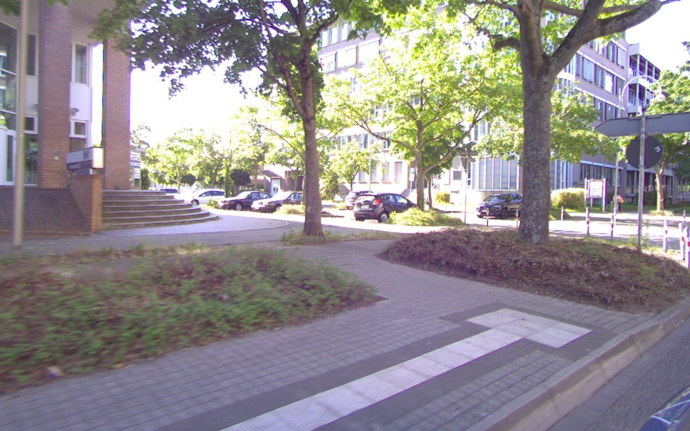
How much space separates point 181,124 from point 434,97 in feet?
77.8

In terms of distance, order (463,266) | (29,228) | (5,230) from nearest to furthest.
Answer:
(463,266) → (5,230) → (29,228)

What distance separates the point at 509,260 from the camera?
7335mm

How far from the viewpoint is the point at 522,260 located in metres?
7.16

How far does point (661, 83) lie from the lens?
1262 inches

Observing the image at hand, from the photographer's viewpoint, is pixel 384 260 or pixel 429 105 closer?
pixel 384 260

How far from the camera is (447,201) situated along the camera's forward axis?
44736 mm

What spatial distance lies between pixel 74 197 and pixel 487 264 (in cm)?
1130

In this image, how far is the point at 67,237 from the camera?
31.8 feet

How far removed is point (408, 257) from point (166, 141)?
33.2 meters

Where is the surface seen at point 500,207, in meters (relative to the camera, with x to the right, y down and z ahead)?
(9.78, -0.52, 29.77)

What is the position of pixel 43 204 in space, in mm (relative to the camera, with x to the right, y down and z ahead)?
(-8205, -275, 11637)

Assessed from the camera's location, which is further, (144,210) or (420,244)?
(144,210)

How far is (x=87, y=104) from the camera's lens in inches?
786

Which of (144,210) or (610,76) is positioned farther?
(610,76)

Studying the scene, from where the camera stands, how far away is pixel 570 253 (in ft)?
25.1

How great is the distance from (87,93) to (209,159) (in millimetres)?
38377

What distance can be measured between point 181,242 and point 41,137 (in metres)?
7.71

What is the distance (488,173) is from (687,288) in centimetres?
3782

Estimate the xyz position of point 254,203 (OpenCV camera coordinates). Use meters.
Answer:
(-5.58, -0.70, 27.36)

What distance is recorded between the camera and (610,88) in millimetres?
54245

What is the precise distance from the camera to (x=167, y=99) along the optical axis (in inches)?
444

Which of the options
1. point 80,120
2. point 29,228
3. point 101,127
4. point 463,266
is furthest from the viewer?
point 80,120
